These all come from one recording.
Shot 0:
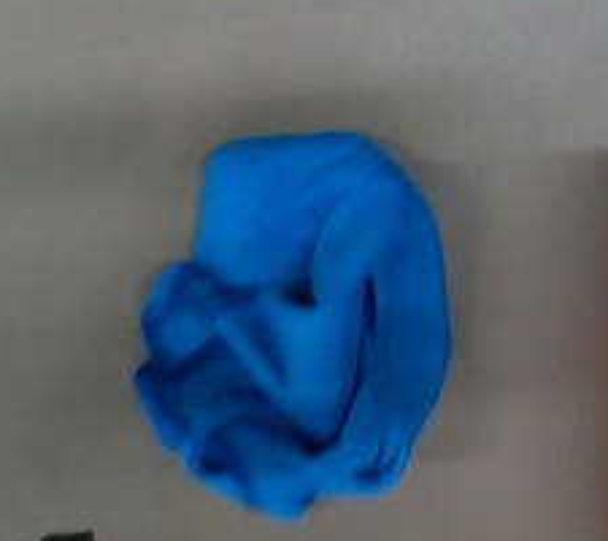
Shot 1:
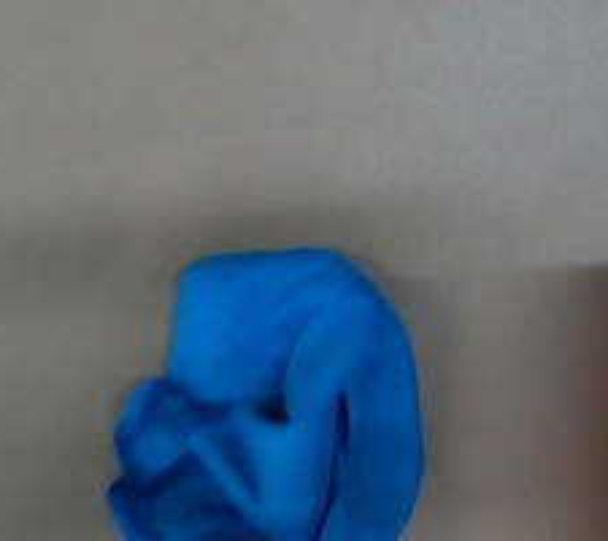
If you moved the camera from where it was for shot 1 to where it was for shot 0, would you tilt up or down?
down
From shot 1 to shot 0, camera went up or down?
down
